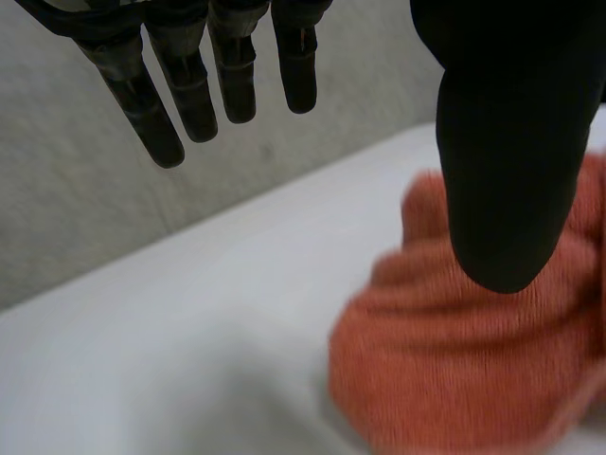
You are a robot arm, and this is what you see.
distance from camera to the spot at (204,391)?
around 249 mm
The spot at (71,152) is how far from the camera?
around 516 mm
does the spot at (385,34) exceed 1000 mm in distance from the camera
Write 1 for yes and 0 for no.
0
